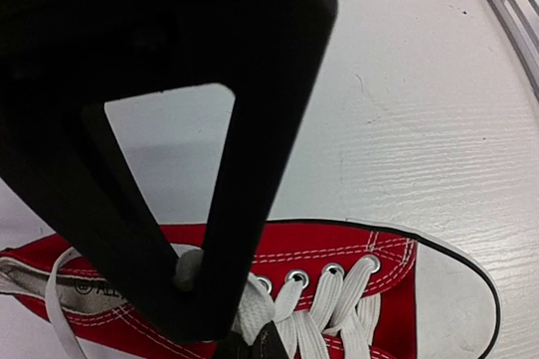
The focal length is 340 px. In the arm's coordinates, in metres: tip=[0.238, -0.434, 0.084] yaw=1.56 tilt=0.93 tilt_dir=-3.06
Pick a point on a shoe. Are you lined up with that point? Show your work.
Shoe: at (388, 313)
Spot straight below the gripper: (275, 326)
Error right in the image ≈ 0.051 m
Error up in the image ≈ 0.003 m
Image right, in the arm's axes = (cos(yaw), sin(yaw)) = (cos(1.56), sin(1.56)) = (0.011, 1.000)
Image up, in the arm's axes = (-sin(yaw), cos(yaw)) = (-1.000, 0.011)
Move = error right × image right + error up × image up = 0.051 × (0.011, 1.000) + 0.003 × (-1.000, 0.011) = (-0.002, 0.051) m
New position = tip + move = (0.238, -0.434) + (-0.002, 0.051) = (0.236, -0.383) m
Length of the move = √((-0.002)² + 0.051²) = 0.051 m
Lined up (within 0.02 m)? 0.051 ≥ 0.02, so no
